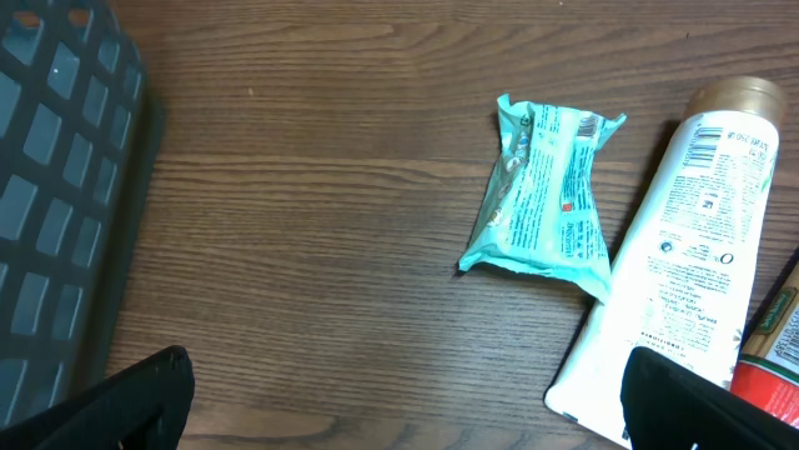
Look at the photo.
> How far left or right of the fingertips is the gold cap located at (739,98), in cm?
I'd say 18.8 cm to the right.
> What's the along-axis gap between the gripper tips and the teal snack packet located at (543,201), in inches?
About 5.5 in.
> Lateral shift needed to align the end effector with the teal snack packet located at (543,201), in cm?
8.0 cm to the right or so.
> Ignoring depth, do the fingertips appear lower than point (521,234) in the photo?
Yes.
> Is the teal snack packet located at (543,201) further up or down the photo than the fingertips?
In the photo, the teal snack packet located at (543,201) appears further up.
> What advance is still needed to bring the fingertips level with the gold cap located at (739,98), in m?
0.161 m from the fingertips.
